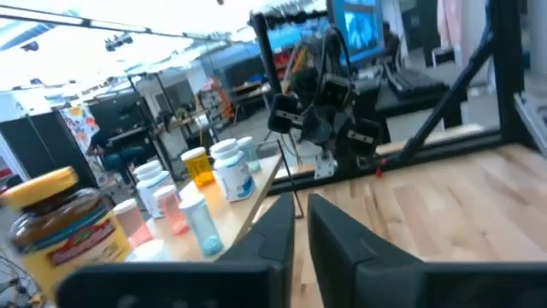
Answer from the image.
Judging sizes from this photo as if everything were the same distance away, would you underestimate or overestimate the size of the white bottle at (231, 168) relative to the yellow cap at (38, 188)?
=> underestimate
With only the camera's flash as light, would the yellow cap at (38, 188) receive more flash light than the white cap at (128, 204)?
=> yes
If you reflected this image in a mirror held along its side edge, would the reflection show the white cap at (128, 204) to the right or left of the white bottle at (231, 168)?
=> right
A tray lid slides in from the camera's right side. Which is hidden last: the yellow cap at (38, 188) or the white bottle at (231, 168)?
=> the yellow cap
